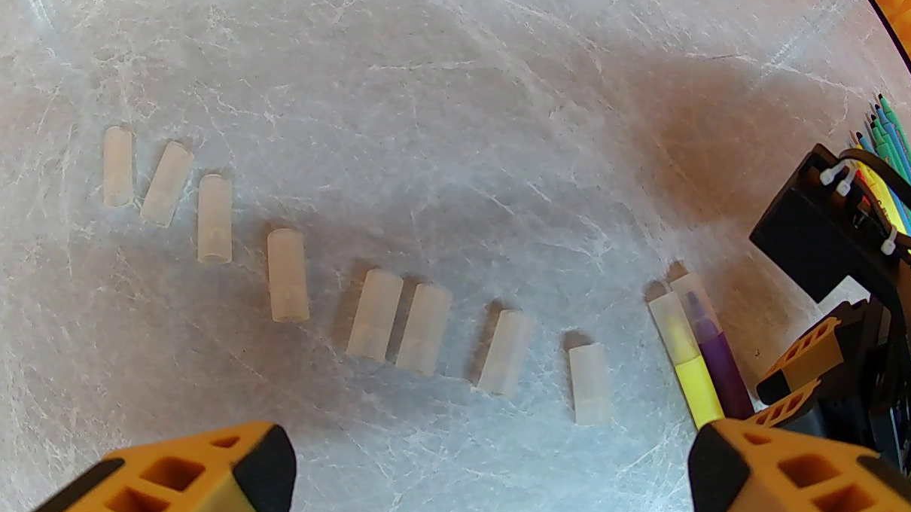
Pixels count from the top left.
Query: Suppose the image is mirrored so that its top and bottom trade places. Is the yellow pen at (667, 308) then on the left or right side? Format: JSON
Result: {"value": "right"}
Query: With the camera held level facing north, which way from centre lies the purple pen at (734, 399), west or east? Format: JSON
Result: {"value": "east"}
Query: The yellow pen at (667, 308) gets reached by a sideways scan starting at the image centre if the scan goes which way, left or right? Format: JSON
Result: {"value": "right"}
